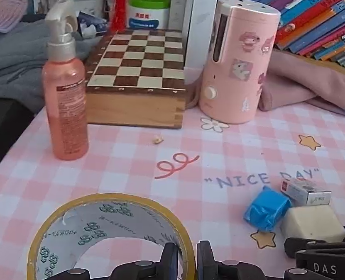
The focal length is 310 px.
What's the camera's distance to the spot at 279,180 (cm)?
34.5 centimetres
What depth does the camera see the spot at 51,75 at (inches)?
10.9 inches
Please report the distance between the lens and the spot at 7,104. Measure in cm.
38.1 centimetres
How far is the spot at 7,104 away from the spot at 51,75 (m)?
0.151 metres
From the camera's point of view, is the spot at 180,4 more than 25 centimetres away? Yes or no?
Yes
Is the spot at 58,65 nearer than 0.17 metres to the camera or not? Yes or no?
No
